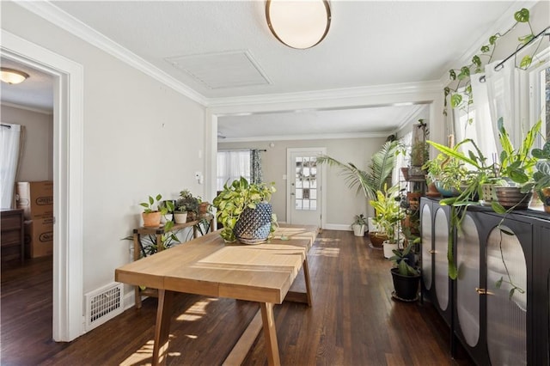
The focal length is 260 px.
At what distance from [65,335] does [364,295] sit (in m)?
2.52

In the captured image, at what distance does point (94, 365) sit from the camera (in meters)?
1.63

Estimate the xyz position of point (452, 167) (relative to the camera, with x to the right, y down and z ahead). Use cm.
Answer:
(120, -11, 178)

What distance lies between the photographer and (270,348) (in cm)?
121

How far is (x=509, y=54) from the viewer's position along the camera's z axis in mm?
1735

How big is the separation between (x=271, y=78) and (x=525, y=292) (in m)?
2.60

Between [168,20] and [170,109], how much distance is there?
1243 millimetres

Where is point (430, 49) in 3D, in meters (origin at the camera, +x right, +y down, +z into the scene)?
(1.31, -1.12, 2.20)

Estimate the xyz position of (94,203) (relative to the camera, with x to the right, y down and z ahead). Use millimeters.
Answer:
(-1425, 160, 2080)

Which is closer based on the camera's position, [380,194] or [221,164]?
[380,194]

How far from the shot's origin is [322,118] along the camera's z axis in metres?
4.64

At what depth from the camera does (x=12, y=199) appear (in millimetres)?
3914

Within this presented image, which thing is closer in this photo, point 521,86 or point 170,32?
point 521,86

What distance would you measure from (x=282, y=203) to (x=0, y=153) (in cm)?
505

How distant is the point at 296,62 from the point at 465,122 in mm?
1635

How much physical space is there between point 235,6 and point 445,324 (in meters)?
2.82

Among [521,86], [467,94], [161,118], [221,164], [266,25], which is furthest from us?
[221,164]

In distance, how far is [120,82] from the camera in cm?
231

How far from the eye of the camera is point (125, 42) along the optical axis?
84.7 inches

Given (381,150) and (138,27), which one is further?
(381,150)

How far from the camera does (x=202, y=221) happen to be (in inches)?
120

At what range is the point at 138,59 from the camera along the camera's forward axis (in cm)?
243

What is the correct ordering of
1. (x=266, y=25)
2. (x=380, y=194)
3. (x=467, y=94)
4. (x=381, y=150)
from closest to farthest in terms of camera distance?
(x=266, y=25)
(x=467, y=94)
(x=380, y=194)
(x=381, y=150)
